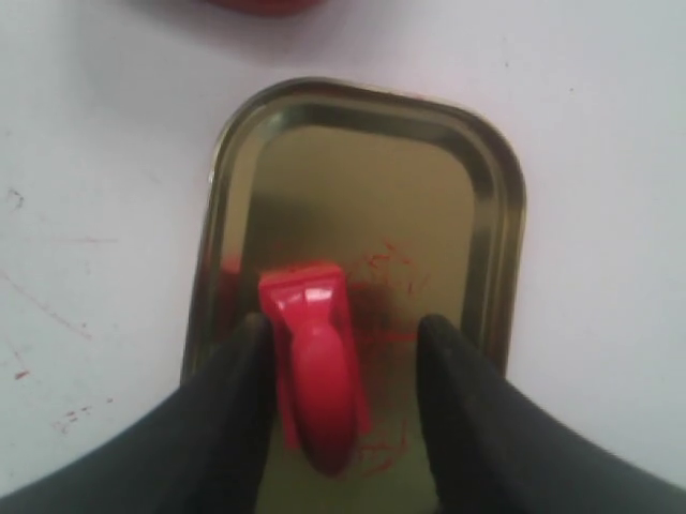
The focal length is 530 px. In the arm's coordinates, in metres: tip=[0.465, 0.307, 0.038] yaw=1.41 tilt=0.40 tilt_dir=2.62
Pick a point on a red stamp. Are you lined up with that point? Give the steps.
Red stamp: pixel (313, 376)
Spot straight below the gripper: (348, 380)
Gap right in the picture ~ -0.010 m
Gap up in the picture ~ 0.005 m
Picture right, in the arm's axes = (cos(yaw), sin(yaw)) = (cos(1.41), sin(1.41)) = (0.160, 0.987)
Picture up, in the arm's axes = (-sin(yaw), cos(yaw)) = (-0.987, 0.160)
Move = gap right * picture right + gap up * picture up = -0.010 * (0.160, 0.987) + 0.005 * (-0.987, 0.160) = (-0.007, -0.009) m
Target = tip + move = (0.465, 0.307) + (-0.007, -0.009) = (0.458, 0.298) m
Distance to move = sqrt((-0.007)**2 + (-0.009)**2) = 0.011 m
Lined up (within 0.02 m)? 0.011 < 0.02, so yes
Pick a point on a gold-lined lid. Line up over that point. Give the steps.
Gold-lined lid: pixel (370, 117)
Spot straight below the gripper: (348, 380)
Gap right in the picture ~ 0.009 m
Gap up in the picture ~ 0.065 m
Picture right, in the arm's axes = (cos(yaw), sin(yaw)) = (cos(1.41), sin(1.41)) = (0.160, 0.987)
Picture up, in the arm's axes = (-sin(yaw), cos(yaw)) = (-0.987, 0.160)
Move = gap right * picture right + gap up * picture up = 0.009 * (0.160, 0.987) + 0.065 * (-0.987, 0.160) = (-0.063, 0.019) m
Target = tip + move = (0.465, 0.307) + (-0.063, 0.019) = (0.402, 0.326) m
Distance to move = sqrt((-0.063)**2 + 0.019**2) = 0.066 m
Lined up to begin with (within 0.02 m)? 0.066 >= 0.02, so no
